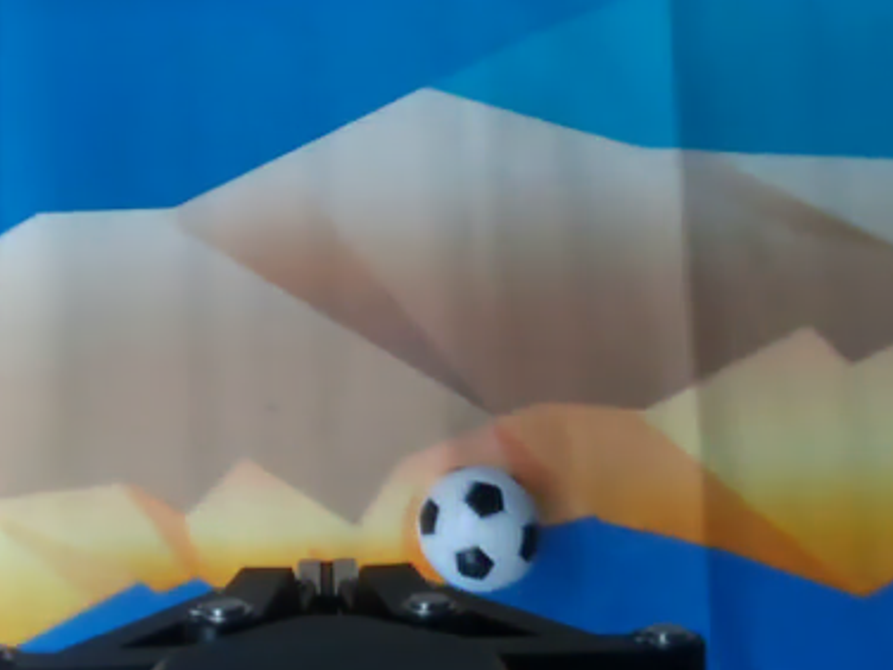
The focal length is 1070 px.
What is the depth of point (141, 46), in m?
0.342
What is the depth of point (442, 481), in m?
0.312
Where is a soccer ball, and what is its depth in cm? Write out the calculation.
Pixel: (478, 528)
Opposite edges: (419, 528), (537, 528)
Size in pixels = 537 - 419 = 118 px
Physical size: about 3.3 cm
Depth = focal length * physical size / size in pixels = 1070 * 3.3 / 118 = 29.9 cm
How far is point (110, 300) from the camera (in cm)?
33.5
